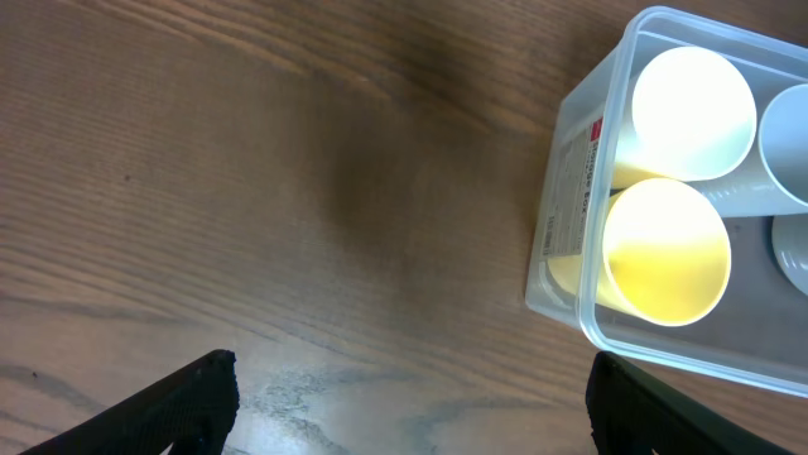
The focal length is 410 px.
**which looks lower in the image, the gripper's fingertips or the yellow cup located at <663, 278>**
the gripper's fingertips

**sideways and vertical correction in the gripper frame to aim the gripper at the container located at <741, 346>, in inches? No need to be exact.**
right by 10 inches and down by 6 inches

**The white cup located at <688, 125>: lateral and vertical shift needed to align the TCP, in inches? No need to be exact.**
right by 6 inches and up by 1 inch

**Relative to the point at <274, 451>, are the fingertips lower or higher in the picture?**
higher

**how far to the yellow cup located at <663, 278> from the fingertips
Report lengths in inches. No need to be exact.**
8 inches

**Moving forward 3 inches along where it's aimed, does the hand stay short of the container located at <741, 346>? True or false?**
true

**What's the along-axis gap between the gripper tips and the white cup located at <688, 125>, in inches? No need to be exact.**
6 inches

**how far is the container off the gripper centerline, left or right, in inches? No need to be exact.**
right by 10 inches

